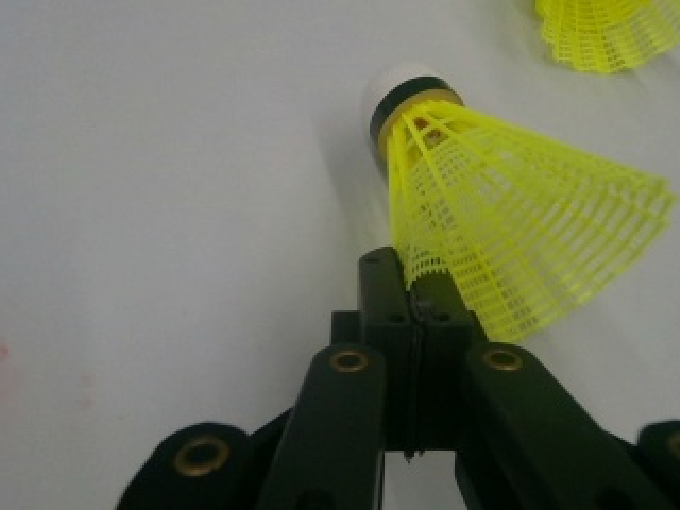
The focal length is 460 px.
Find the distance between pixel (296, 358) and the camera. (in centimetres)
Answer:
11.9 cm
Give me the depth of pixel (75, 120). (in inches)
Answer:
5.6 in
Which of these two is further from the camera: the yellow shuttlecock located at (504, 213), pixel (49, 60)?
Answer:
pixel (49, 60)
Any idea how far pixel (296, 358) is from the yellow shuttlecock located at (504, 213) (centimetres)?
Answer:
6.2 cm
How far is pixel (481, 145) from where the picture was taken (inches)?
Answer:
3.9 in
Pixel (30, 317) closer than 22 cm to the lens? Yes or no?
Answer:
yes
